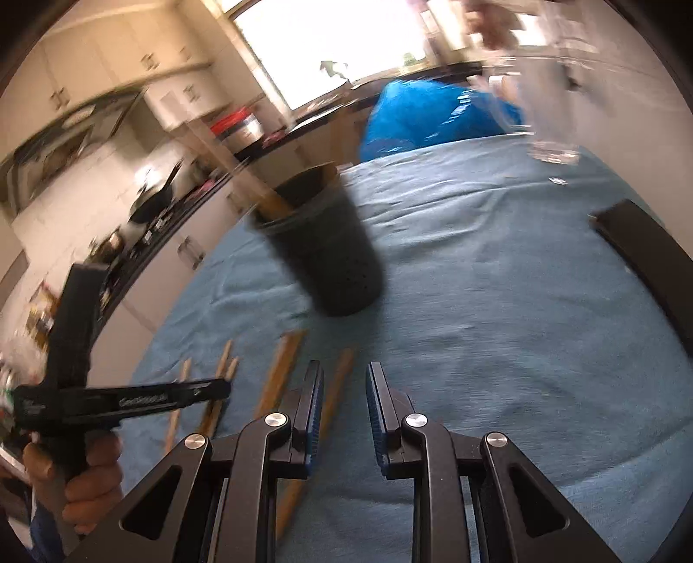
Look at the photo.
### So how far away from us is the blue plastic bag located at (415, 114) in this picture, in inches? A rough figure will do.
It's roughly 22 in from the lens.

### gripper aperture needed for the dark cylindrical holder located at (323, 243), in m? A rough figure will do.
Best guess: 0.06 m.

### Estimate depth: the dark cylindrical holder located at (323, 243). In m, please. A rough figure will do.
Estimated at 0.17 m.

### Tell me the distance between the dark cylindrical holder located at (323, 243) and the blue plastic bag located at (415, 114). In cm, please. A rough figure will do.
Looks like 63 cm.

